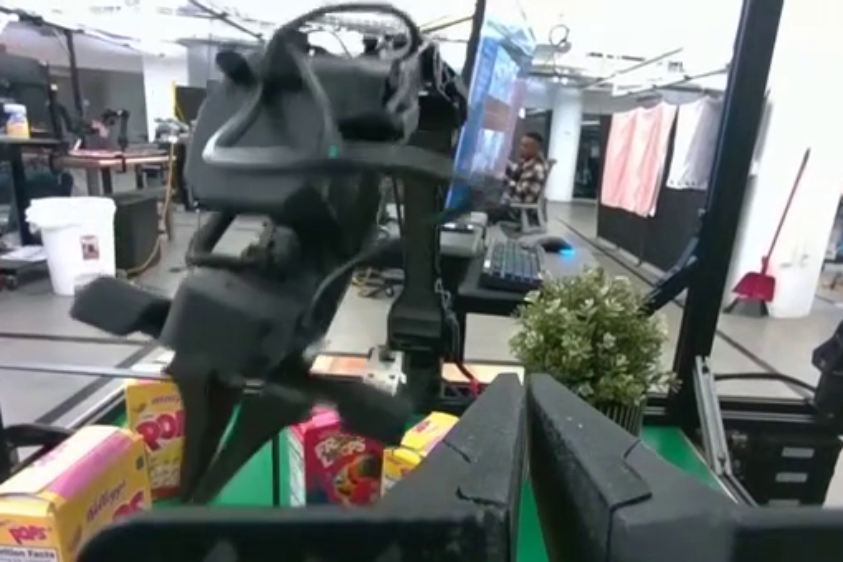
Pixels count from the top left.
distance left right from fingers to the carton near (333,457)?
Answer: Left: 13 cm.
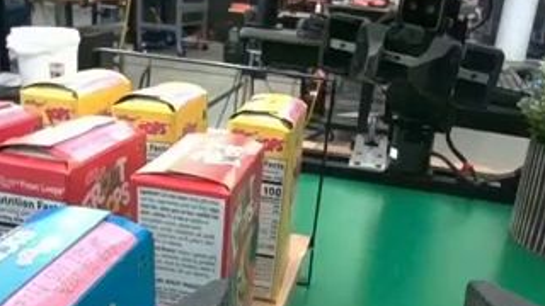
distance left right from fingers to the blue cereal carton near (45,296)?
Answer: Left: 7 cm.
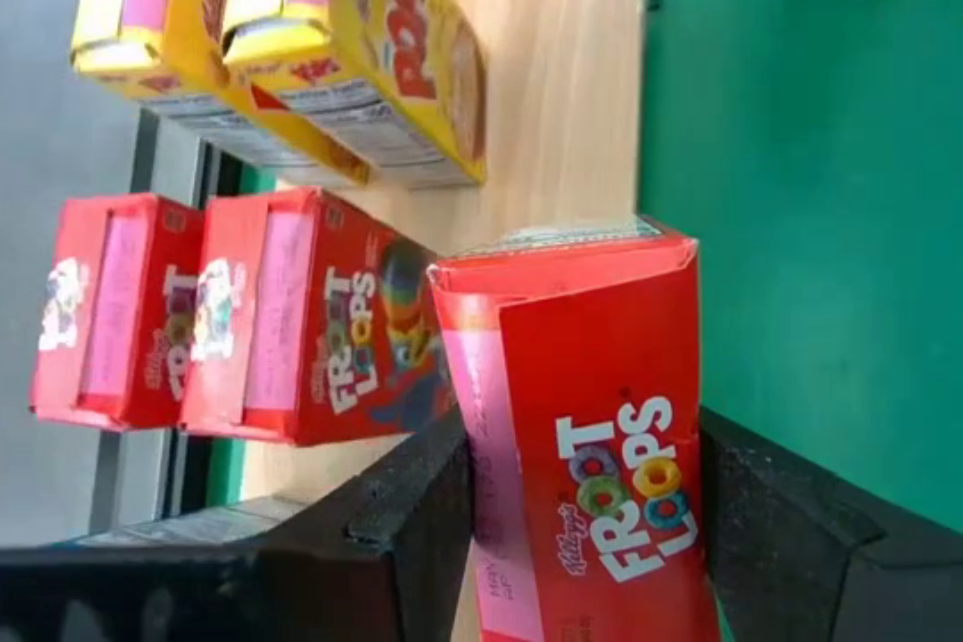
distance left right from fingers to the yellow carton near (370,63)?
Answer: Left: 6 cm.
